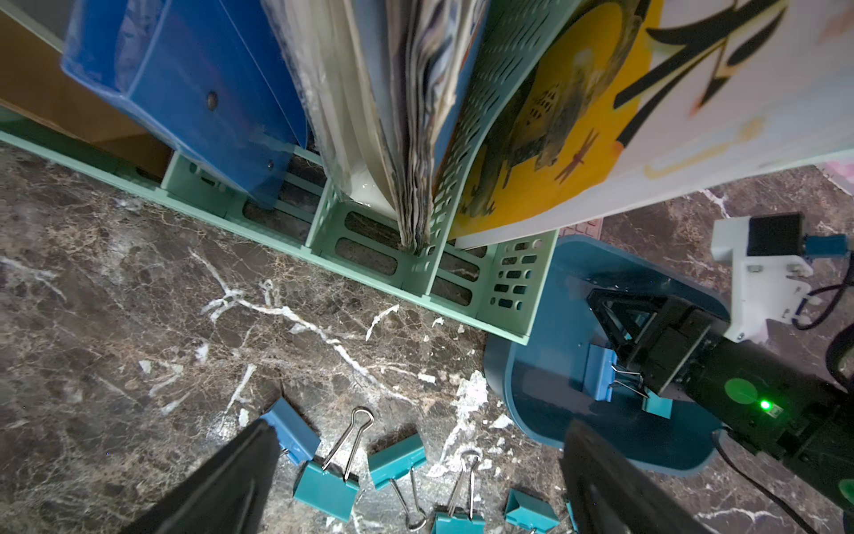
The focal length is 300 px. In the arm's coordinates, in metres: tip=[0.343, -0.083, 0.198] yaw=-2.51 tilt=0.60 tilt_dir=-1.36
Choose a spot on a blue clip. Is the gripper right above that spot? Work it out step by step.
Blue clip: at (298, 440)
Where the gripper would land: (363, 340)
Offset right in the picture ≈ -0.052 m
Offset up in the picture ≈ -0.069 m
Picture right, in the arm's axes = (cos(yaw), sin(yaw)) = (cos(-2.51), sin(-2.51)) = (-0.807, -0.590)
Picture up, in the arm's axes = (-sin(yaw), cos(yaw)) = (0.590, -0.807)
Move = offset right × picture right + offset up × picture up = -0.052 × (-0.807, -0.590) + (-0.069) × (0.590, -0.807) = (0.001, 0.086) m
Goal = tip + move = (0.343, -0.083) + (0.001, 0.086) = (0.344, 0.003) m
Distance to move = √(0.001² + 0.086²) = 0.086 m
Lined up (within 0.02 m)? 0.086 ≥ 0.02, so no
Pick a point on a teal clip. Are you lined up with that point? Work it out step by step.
Teal clip: at (327, 490)
Where the gripper would land: (363, 340)
Offset right in the picture ≈ -0.029 m
Offset up in the picture ≈ -0.114 m
Picture right, in the arm's axes = (cos(yaw), sin(yaw)) = (cos(-2.51), sin(-2.51)) = (-0.807, -0.590)
Picture up, in the arm's axes = (-sin(yaw), cos(yaw)) = (0.590, -0.807)
Move = offset right × picture right + offset up × picture up = -0.029 × (-0.807, -0.590) + (-0.114) × (0.590, -0.807) = (-0.044, 0.109) m
Goal = tip + move = (0.343, -0.083) + (-0.044, 0.109) = (0.299, 0.026) m
Distance to move = √((-0.044)² + 0.109²) = 0.118 m
Lined up (within 0.02 m)? 0.118 ≥ 0.02, so no
